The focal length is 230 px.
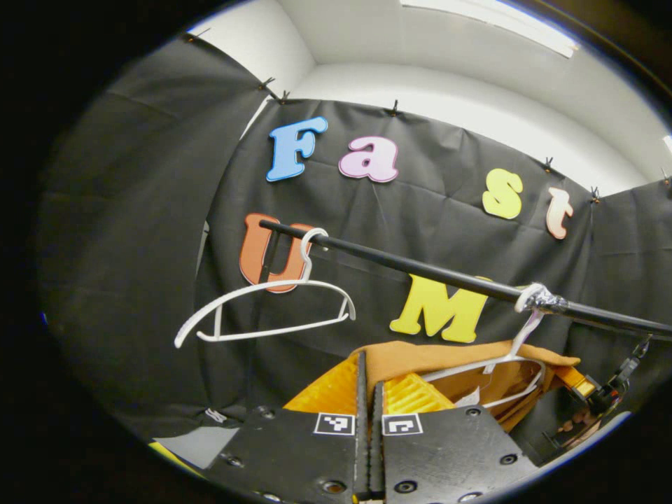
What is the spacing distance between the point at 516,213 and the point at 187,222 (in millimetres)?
1251

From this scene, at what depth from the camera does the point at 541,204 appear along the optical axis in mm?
604

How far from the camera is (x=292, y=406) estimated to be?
0.07 m

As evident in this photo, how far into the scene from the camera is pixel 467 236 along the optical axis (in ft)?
2.20

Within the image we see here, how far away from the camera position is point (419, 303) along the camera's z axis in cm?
67.4

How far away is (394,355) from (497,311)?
2.502 ft

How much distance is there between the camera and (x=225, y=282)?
2.672 ft

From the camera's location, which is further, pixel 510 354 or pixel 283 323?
pixel 283 323

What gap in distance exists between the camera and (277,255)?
76.9 cm

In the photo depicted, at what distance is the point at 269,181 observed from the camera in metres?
0.79

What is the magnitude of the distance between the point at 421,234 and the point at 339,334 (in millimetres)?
475

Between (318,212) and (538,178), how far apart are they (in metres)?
0.94

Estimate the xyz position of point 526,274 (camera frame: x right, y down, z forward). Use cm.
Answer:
(71.3, 9.5, 61.6)

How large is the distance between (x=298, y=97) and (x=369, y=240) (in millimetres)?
884

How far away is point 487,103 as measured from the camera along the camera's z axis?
2.589 feet

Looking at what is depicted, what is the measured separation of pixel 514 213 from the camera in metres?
0.64

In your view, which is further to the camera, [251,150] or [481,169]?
[251,150]

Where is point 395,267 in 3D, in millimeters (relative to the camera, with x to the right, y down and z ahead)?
(63, 19, 235)

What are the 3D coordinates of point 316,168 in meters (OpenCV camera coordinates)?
(-0.078, -0.340, 0.755)

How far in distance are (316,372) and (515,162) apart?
1.25 meters

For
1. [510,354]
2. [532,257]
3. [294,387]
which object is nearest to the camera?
[510,354]

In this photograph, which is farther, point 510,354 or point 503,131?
point 503,131

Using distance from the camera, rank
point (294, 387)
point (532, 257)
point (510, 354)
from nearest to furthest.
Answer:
point (510, 354), point (532, 257), point (294, 387)
